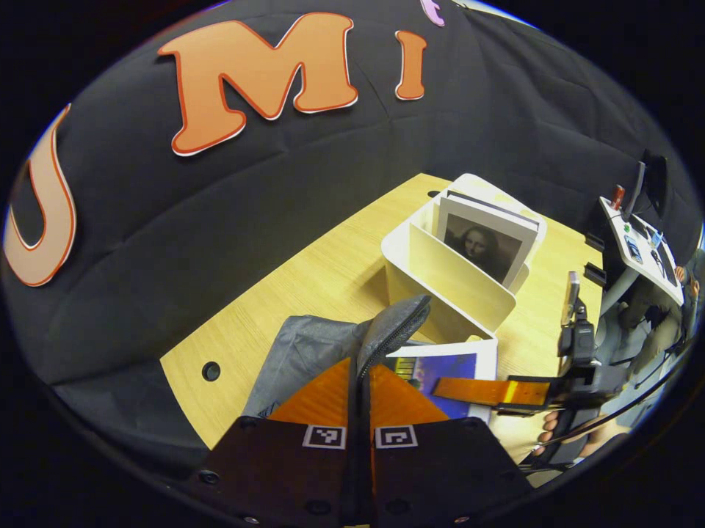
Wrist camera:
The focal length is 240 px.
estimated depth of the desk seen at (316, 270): 59.7cm
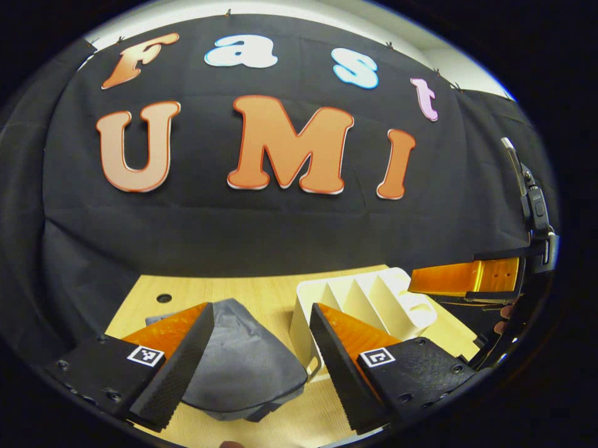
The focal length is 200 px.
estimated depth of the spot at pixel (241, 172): 56.7cm
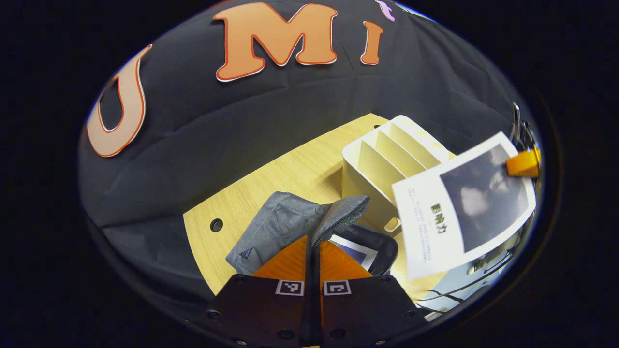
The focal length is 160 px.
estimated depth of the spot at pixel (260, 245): 36.5cm
